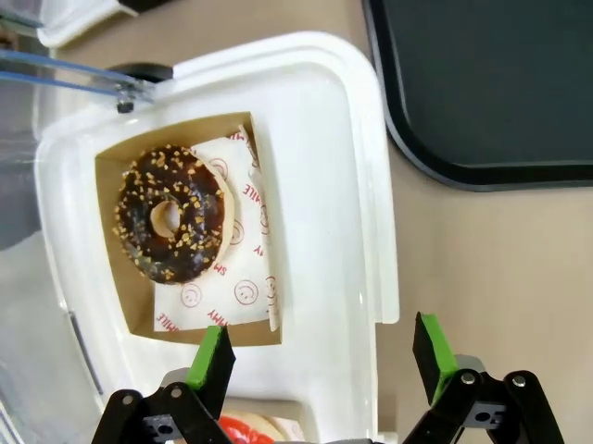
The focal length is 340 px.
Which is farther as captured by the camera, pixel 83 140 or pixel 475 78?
pixel 83 140

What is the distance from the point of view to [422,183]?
0.199 meters

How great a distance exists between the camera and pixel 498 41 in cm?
16.9

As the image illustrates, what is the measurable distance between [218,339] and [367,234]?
10.6 cm

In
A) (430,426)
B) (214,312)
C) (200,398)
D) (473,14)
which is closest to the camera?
(430,426)

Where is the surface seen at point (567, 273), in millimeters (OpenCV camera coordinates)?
(193, 33, 182)

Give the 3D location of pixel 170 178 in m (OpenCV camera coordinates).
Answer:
(-0.078, -0.030, 0.197)

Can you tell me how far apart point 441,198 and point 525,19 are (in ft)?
0.482

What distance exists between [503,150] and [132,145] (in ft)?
0.813

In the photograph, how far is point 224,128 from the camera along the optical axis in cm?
20.2

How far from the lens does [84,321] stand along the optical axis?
28.1 centimetres

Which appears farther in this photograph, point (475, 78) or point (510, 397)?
point (475, 78)

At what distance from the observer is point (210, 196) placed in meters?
0.197

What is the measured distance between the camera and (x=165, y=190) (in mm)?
198

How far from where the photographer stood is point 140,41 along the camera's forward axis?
0.228m

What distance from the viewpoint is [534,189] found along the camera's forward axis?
17.9 centimetres

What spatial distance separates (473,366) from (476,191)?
12.7 centimetres

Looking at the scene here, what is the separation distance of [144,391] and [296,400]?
16.4 centimetres

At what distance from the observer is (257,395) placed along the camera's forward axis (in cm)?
25.0

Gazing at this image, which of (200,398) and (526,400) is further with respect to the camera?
(200,398)

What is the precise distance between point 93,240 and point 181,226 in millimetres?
135

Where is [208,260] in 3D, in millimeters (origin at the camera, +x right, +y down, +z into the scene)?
(-54, 21, 203)

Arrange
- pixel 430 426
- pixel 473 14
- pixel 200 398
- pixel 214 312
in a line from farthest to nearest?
pixel 214 312 > pixel 473 14 > pixel 200 398 > pixel 430 426
